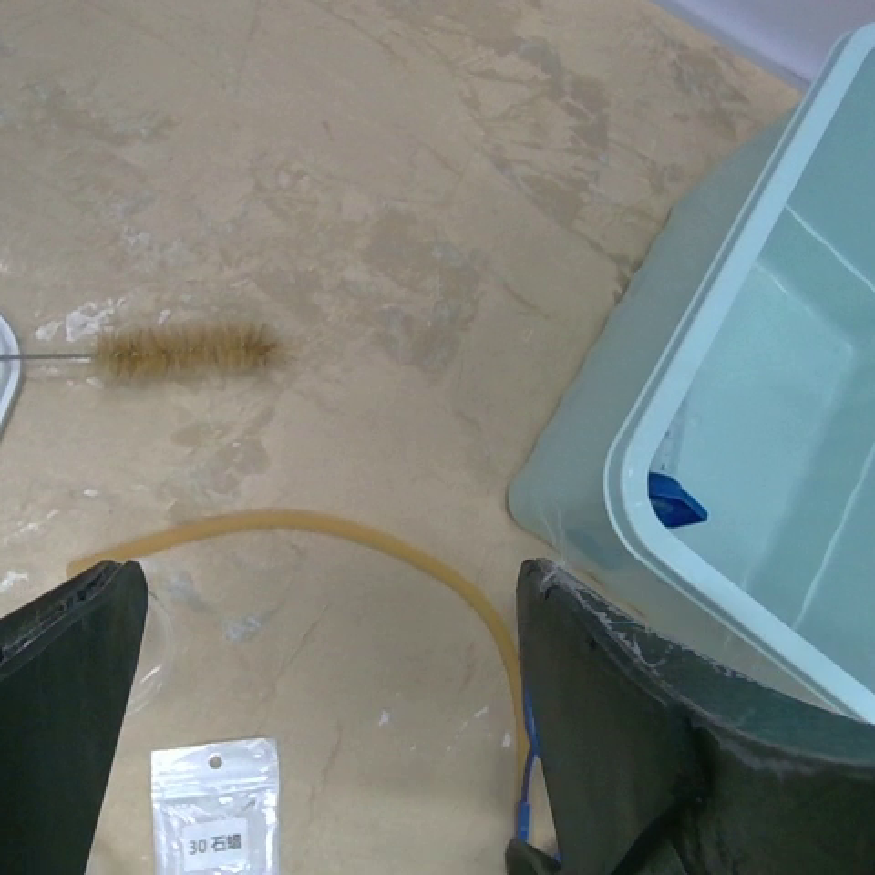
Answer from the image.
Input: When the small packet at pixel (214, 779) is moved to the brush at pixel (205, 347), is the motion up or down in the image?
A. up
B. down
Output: A. up
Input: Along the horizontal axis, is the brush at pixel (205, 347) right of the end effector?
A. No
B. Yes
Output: A. No
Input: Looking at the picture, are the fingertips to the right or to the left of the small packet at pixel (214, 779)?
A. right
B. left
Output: A. right
